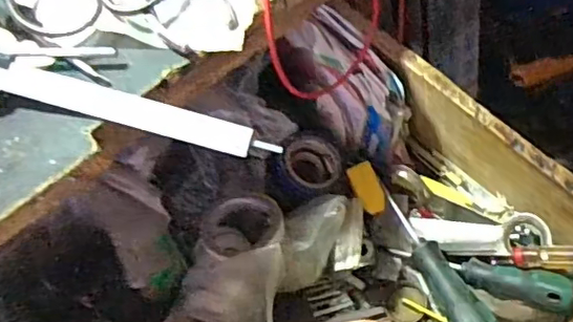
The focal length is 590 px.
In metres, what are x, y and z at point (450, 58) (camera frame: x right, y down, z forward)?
(0.169, -0.106, 0.585)

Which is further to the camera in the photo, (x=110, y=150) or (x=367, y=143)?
(x=367, y=143)

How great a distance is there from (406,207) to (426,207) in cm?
1.6

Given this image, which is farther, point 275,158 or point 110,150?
point 275,158

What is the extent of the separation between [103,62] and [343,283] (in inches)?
9.48

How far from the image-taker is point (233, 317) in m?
0.423

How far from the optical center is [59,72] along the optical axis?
35.9 cm

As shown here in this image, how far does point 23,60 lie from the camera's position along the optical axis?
35.7 cm

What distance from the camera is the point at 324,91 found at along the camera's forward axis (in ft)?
1.584

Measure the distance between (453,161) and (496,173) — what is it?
0.156ft

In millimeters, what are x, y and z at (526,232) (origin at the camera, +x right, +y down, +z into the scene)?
(171, 51, 409)

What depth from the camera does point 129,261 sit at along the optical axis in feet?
1.420

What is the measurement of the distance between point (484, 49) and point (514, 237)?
1.146ft

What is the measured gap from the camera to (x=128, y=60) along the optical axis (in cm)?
35.8

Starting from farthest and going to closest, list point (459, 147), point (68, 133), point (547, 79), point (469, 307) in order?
point (547, 79)
point (459, 147)
point (469, 307)
point (68, 133)

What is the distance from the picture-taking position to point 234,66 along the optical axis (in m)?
0.443

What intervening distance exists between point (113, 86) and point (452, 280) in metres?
0.251

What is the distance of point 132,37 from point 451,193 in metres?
0.259

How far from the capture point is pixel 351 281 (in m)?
0.469

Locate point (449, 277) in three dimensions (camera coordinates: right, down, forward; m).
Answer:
(0.114, 0.080, 0.408)

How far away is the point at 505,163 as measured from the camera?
403mm

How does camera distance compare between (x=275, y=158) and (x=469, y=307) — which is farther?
(x=275, y=158)

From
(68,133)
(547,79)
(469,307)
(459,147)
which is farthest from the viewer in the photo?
(547,79)
